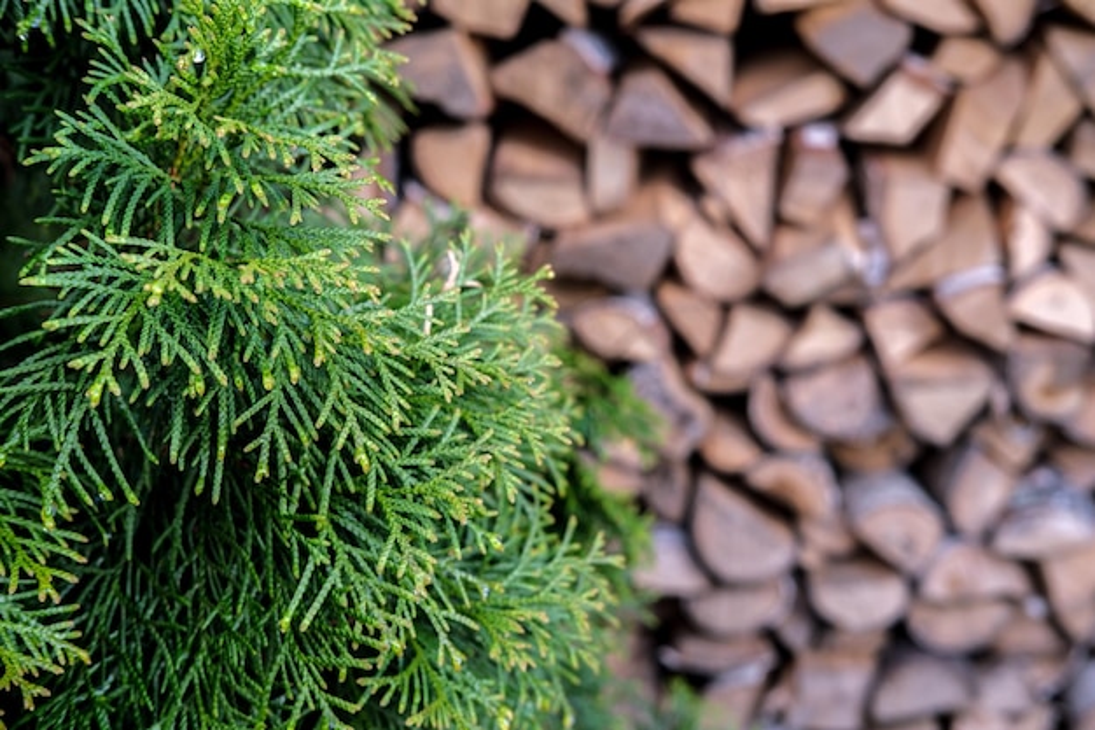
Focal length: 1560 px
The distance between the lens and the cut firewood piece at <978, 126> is 1.66 metres.
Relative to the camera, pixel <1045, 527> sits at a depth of 1.82 metres.
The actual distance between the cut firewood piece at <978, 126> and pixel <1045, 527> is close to 0.49 metres.
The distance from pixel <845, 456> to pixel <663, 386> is 0.26 metres.
